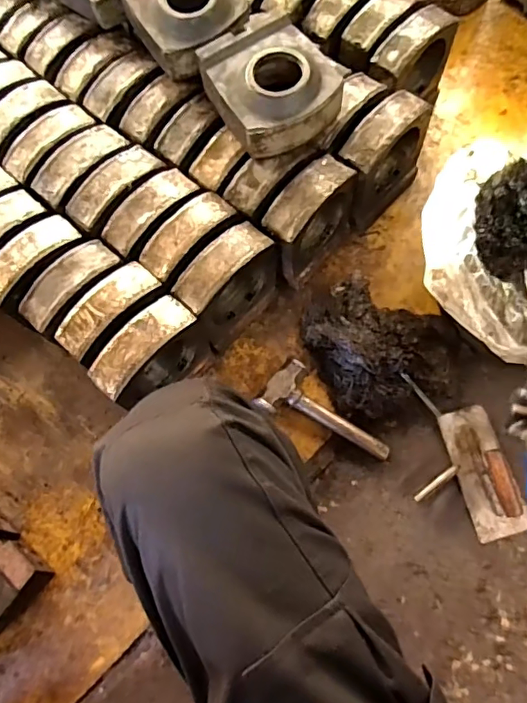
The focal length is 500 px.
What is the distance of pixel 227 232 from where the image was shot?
0.743m

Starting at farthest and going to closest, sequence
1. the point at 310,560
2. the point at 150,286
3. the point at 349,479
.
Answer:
the point at 349,479 → the point at 150,286 → the point at 310,560

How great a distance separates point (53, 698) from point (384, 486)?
584 mm

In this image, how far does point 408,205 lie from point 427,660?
768 mm

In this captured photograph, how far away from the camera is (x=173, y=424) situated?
0.326 meters

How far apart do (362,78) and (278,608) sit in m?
0.830

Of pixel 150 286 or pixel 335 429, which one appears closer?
pixel 150 286

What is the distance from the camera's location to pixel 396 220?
954 millimetres

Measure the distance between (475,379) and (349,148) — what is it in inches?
17.18

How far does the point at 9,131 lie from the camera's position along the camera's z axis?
843 millimetres

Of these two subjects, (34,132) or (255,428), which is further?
(34,132)

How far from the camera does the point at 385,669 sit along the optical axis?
33.1cm

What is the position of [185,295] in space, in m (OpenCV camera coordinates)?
(-0.112, -0.080, 0.719)

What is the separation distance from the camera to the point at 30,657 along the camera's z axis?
2.485ft

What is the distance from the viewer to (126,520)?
0.324 meters

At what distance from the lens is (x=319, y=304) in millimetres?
877

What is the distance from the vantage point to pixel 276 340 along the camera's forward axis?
887mm

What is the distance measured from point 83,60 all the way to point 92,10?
0.085 meters

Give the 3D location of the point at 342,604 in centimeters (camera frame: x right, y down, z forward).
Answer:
(5.2, 16.6, 32.8)

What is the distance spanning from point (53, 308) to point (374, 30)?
2.339 ft

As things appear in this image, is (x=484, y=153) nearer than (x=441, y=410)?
Yes

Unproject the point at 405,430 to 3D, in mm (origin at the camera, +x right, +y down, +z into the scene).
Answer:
(235, 131, 829)

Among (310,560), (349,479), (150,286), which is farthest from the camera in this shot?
(349,479)
